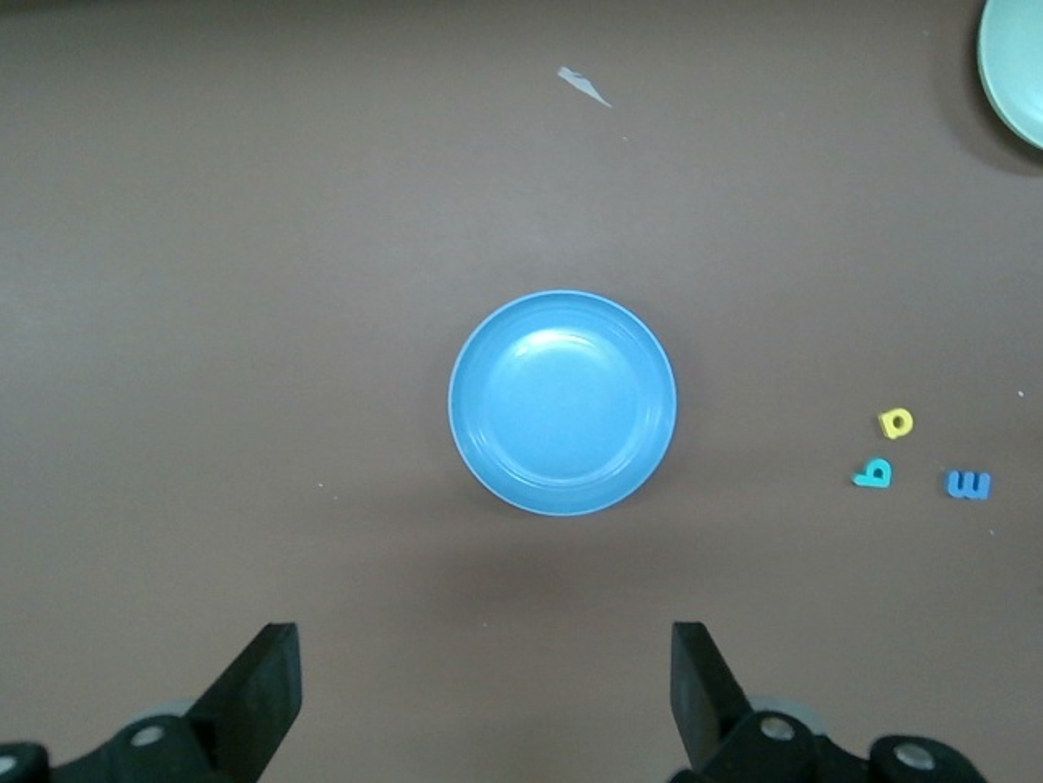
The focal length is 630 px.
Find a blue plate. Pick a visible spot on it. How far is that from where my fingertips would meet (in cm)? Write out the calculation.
Where the fingertips would meet: at (486, 637), depth ≈ 16.4 cm
Blue plate: at (563, 392), depth ≈ 56.7 cm
Ahead = object depth - fingertip depth = 56.7 - 16.4 = 40.3 cm
Right of the fingertips ≈ 4.3 cm
Down from the fingertips ≈ -6.8 cm
Straight-line distance = √(ahead² + right² + down²) = √(40.3² + 4.3² + (-6.8)²) = 41.1 cm
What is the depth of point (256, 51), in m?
0.55
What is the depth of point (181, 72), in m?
0.56
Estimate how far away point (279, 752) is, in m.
0.61
